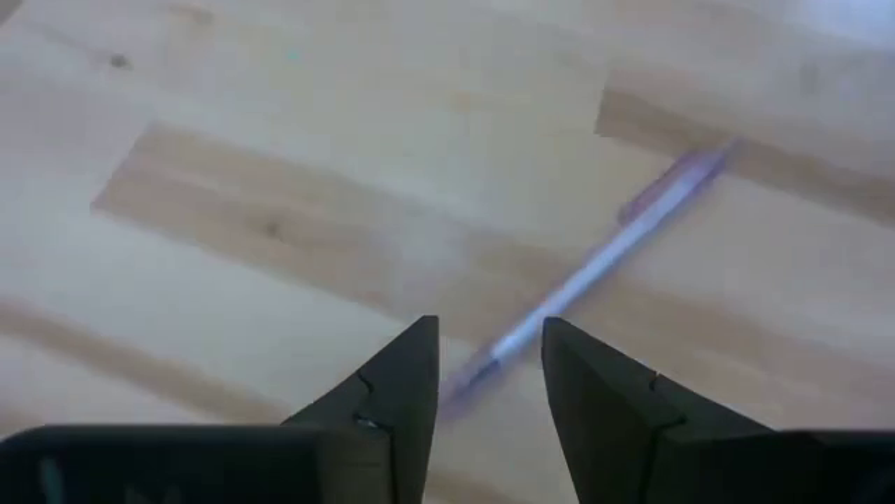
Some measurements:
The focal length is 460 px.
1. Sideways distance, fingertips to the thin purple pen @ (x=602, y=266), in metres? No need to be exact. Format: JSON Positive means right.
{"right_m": 0.04}
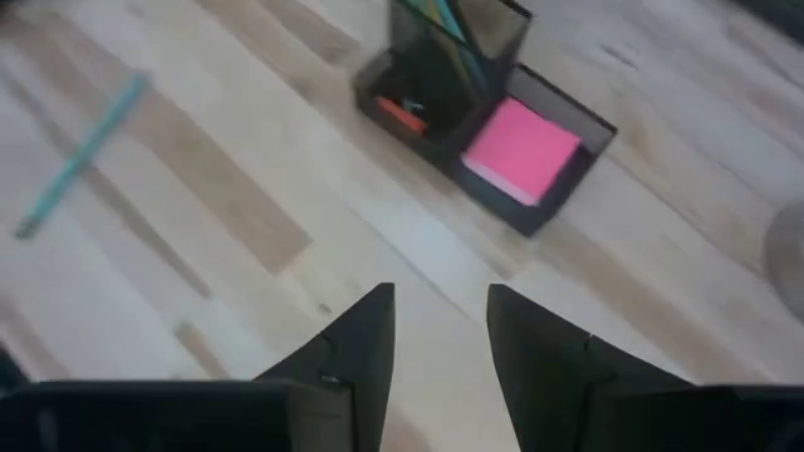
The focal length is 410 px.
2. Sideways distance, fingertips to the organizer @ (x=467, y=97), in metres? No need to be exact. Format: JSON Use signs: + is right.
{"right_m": 0.04}
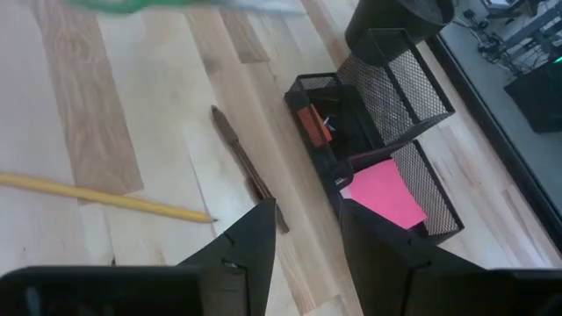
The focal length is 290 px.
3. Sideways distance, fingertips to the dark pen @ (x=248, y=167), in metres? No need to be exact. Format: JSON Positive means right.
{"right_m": -0.04}
